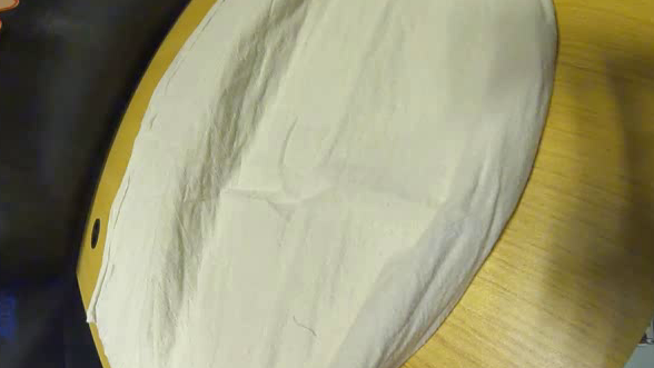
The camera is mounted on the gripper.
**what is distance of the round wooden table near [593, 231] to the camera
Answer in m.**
Roughly 0.090 meters.

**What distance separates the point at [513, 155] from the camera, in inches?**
Roughly 4.4 inches.

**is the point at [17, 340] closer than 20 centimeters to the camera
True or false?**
False.

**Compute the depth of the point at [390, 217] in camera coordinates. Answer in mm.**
Roughly 134 millimeters.

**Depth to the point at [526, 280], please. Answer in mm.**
Roughly 99 millimeters.

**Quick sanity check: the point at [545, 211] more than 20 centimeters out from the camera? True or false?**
False.

